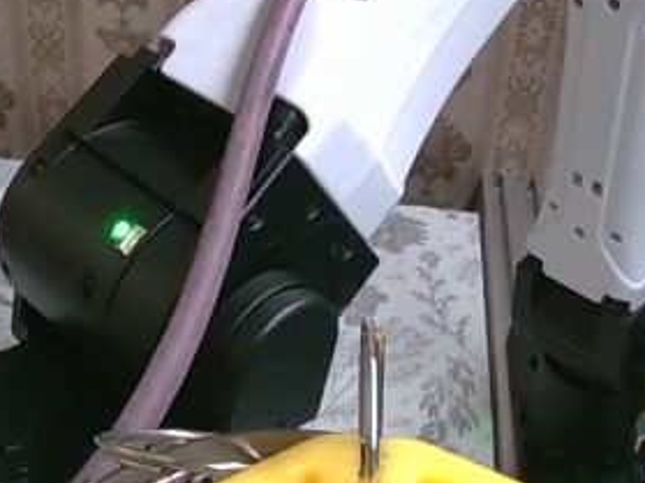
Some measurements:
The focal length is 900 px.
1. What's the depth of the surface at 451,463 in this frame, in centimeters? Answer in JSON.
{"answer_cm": 8.6}
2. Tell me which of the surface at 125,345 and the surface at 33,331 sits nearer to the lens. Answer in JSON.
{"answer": "surface at 125,345"}
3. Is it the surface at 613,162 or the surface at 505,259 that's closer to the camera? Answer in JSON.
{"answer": "surface at 613,162"}
